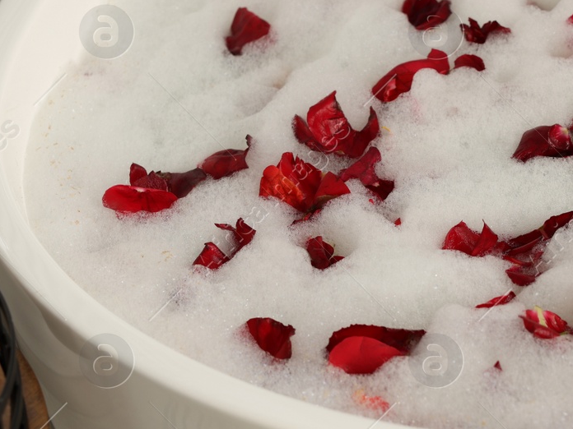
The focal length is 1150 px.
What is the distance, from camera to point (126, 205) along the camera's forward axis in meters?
1.35

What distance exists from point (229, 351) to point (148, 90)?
0.50 meters

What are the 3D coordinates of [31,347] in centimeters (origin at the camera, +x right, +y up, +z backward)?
(-27, -14, -122)

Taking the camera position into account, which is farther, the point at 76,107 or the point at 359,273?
the point at 76,107

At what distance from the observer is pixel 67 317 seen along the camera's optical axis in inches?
43.4

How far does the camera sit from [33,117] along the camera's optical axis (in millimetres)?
1450

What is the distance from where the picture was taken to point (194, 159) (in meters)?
1.46

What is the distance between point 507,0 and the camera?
166 cm

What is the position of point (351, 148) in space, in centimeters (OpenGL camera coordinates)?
(8, 8, -144)

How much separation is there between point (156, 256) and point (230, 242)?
0.09m

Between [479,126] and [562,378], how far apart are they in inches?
17.5

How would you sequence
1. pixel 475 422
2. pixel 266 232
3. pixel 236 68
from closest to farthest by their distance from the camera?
pixel 475 422 → pixel 266 232 → pixel 236 68

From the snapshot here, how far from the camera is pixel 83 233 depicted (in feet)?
4.41

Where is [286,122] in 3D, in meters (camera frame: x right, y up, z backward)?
(0.00, 0.12, -1.47)

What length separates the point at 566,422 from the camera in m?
1.08

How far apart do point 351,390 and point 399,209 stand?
301mm

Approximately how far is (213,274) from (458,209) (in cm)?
30

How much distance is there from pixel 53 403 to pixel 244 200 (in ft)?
1.06

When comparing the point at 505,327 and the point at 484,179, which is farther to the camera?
the point at 484,179

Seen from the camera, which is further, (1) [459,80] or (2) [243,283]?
(1) [459,80]

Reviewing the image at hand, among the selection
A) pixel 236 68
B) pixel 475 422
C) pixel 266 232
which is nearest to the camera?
pixel 475 422

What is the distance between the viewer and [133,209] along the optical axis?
135 cm

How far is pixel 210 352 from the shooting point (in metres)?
1.19
